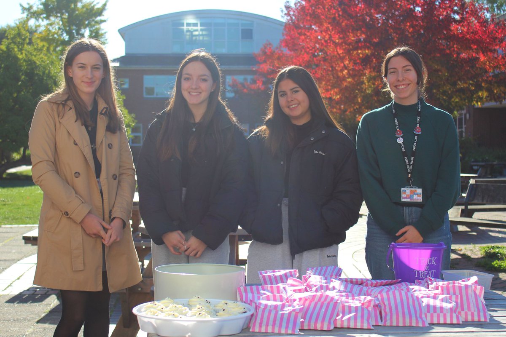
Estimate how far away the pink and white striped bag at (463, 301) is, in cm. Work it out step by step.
Opposite edges: (435, 282), (489, 320)
True size ≈ 26.7 cm
Apparent size = sqrt((489 - 435)^2 + (320 - 282)^2) = 66 px
Focal length ≈ 550 px
Depth = focal length * true size / apparent size = 550 * 26.7 / 66 = 222.5 cm
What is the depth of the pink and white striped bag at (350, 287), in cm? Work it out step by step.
Opposite edges: (329, 284), (365, 292)
True size ≈ 15.4 cm
Apparent size = sqrt((365 - 329)^2 + (292 - 284)^2) = 37 px
Depth = focal length * true size / apparent size = 550 * 15.4 / 37 = 228.9 cm
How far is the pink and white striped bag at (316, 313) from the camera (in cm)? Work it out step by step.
Opposite edges: (299, 303), (339, 303)
True size ≈ 15.5 cm
Apparent size = 339 - 299 = 40 px
Depth = focal length * true size / apparent size = 550 * 15.5 / 40 = 213.1 cm
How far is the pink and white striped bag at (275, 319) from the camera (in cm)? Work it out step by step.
Opposite edges: (251, 318), (300, 323)
True size ≈ 18.1 cm
Apparent size = sqrt((300 - 251)^2 + (323 - 318)^2) = 49 px
Depth = focal length * true size / apparent size = 550 * 18.1 / 49 = 203.2 cm
